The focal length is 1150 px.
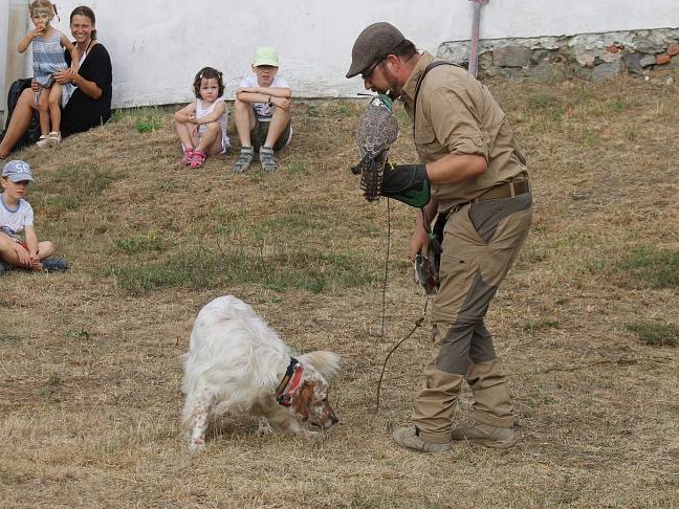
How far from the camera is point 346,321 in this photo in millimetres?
8659

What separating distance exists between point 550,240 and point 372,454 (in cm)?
517

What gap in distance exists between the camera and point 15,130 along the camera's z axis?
13770mm

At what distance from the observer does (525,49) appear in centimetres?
1349

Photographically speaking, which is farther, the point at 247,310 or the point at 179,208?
the point at 179,208

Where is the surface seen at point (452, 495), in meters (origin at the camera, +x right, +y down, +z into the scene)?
(0.53, 1.15, 5.43)

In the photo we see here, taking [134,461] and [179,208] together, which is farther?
[179,208]

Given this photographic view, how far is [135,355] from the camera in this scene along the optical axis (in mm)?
7848

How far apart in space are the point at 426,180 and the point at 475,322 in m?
0.80

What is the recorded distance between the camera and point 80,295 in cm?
930

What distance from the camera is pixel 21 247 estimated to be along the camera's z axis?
32.3ft

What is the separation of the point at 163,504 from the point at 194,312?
146 inches

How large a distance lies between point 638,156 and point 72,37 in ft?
22.2

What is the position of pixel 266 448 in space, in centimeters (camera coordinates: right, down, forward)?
(-38, 103, 606)

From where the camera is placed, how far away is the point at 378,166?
18.5 ft

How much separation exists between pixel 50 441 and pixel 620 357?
3935mm

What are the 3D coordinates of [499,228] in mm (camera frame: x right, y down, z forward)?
(816, -131, 5838)

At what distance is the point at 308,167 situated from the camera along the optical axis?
1275 centimetres

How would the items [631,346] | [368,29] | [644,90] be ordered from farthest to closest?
[644,90] → [631,346] → [368,29]

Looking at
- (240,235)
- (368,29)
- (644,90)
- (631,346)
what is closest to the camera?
(368,29)

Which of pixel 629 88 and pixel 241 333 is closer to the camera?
pixel 241 333

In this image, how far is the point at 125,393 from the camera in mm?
7050

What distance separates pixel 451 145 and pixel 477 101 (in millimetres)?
320
